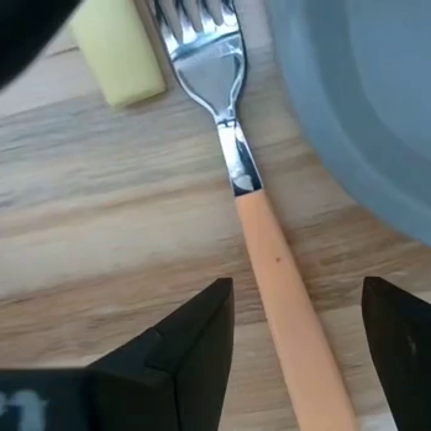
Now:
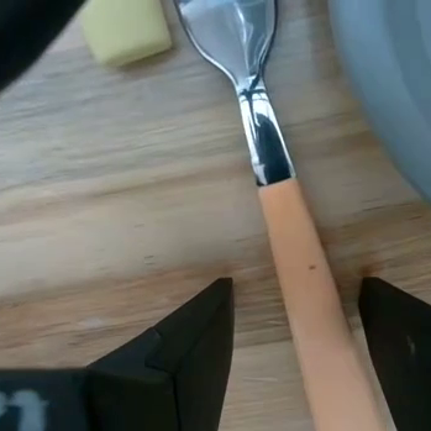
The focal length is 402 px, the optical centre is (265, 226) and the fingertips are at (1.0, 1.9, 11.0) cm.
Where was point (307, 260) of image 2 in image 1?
[274, 254]
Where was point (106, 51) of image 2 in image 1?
[115, 94]
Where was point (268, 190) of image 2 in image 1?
[242, 199]
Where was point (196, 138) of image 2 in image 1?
[187, 160]
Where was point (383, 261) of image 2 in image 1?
[341, 254]
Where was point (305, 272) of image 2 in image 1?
[274, 264]
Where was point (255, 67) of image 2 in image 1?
[230, 102]
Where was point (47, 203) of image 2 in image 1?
[72, 212]
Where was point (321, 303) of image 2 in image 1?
[289, 290]
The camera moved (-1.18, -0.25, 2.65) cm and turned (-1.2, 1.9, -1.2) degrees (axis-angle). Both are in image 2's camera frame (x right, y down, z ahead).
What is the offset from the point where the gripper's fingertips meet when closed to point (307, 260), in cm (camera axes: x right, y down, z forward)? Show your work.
Match in image 1: (274, 254)
Lens distortion: small
With the camera's turn undone = (274, 254) rotated by (1.2, -1.9, 1.2) degrees = (260, 246)
Parallax in x = 260 - 307 = -47 px
Pixels from centre = 260 - 265 = -5 px
Depth = (focal length × move right - pixels from centre × move ahead) / parallax = (402 × (-1.18) - (-5) × 2.65) / (-47) = (-474.36 - (-13.25)) / (-47) = -461.11 / (-47) = 9.8 cm
Right of the camera = (x - centre x) × depth / focal length = (307 - 265) × 9.8 / 402 = 1.0 cm
Down from the camera = (y - centre y) × depth / focal length = (260 - 226) × 9.8 / 402 = 0.8 cm
Offset = (right, down, depth) - fingertips = (1.0, 0.8, 9.8) - (1.0, 1.9, 11.0) = (0.0, -1.1, -1.2) cm
Between the fingers? maybe
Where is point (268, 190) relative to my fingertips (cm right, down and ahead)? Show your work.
Match in image 1: (242, 199)
Lens distortion: small
With the camera's turn undone = (242, 199) rotated by (1.2, -1.9, 1.2) degrees = (229, 190)
Parallax in x = 229 - 268 = -39 px
Pixels from centre = 229 - 265 = -36 px
Depth = (focal length × move right - pixels from centre × move ahead) / parallax = (402 × (-1.18) - (-36) × 2.65) / (-39) = (-474.36 - (-95.4)) / (-39) = -378.96 / (-39) = 9.7 cm
Right of the camera = (x - centre x) × depth / focal length = (268 - 265) × 9.7 / 402 = 0.1 cm
Down from the camera = (y - centre y) × depth / focal length = (190 - 226) × 9.7 / 402 = -0.9 cm
Offset = (right, down, depth) - fingertips = (0.1, -0.9, 9.7) - (1.0, 1.9, 11.0) = (-0.9, -2.8, -1.3) cm
Between the fingers? no
